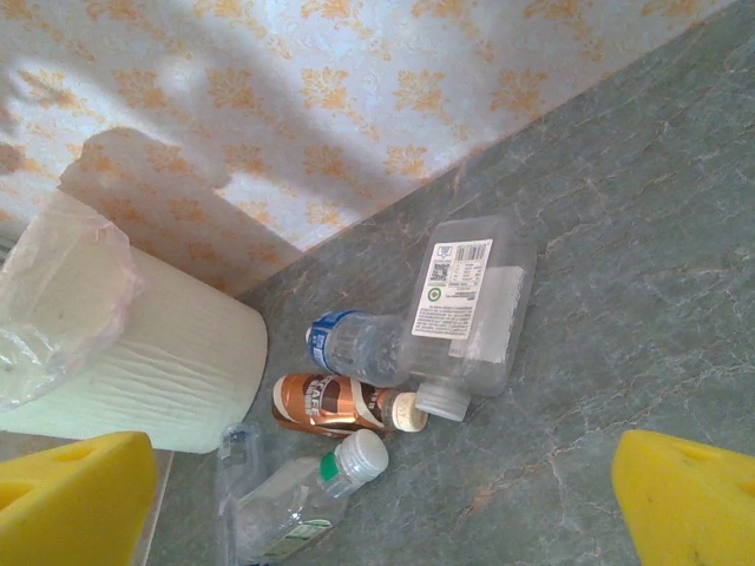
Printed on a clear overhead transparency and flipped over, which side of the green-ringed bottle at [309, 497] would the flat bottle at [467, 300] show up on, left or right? left
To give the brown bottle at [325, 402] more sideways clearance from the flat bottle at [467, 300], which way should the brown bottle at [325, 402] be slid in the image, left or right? left
